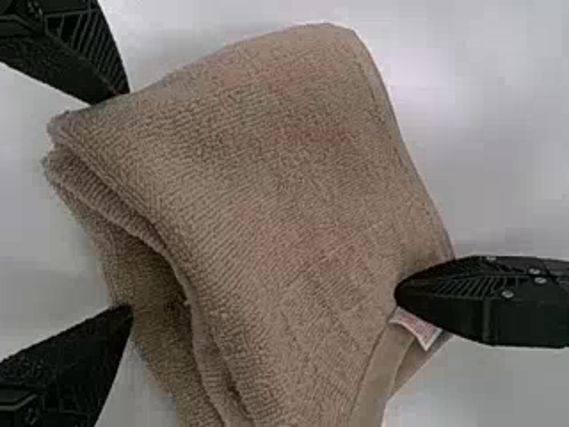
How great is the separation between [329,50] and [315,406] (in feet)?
0.576

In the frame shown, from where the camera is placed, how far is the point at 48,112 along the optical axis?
192 mm

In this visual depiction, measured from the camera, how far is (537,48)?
32.8 cm

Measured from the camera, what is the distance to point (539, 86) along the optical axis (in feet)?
1.051

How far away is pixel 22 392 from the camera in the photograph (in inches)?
4.58

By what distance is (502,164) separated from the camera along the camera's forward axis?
0.290 m

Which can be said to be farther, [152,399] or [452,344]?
[452,344]

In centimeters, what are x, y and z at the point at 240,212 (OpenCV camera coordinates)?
(-1.9, 0.0, 16.9)

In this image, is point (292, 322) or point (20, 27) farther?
point (292, 322)

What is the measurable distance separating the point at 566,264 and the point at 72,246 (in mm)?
265

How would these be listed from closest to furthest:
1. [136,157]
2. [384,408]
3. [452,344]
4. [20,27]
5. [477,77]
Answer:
[20,27] < [136,157] < [384,408] < [452,344] < [477,77]

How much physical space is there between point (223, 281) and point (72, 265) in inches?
3.20

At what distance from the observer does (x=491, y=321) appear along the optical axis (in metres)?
0.190

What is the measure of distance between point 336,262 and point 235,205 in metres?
0.069

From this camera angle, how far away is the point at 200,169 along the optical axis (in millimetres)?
158

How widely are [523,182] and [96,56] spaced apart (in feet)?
0.978

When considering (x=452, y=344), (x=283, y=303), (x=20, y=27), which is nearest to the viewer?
(x=20, y=27)

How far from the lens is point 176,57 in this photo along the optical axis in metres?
0.219

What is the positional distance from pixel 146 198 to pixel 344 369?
5.03 inches

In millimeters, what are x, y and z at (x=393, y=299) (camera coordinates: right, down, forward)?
(64, 50, 224)

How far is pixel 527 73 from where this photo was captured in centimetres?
31.8

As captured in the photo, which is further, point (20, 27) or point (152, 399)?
point (152, 399)

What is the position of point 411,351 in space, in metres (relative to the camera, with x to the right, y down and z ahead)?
(0.075, 0.081, 0.226)
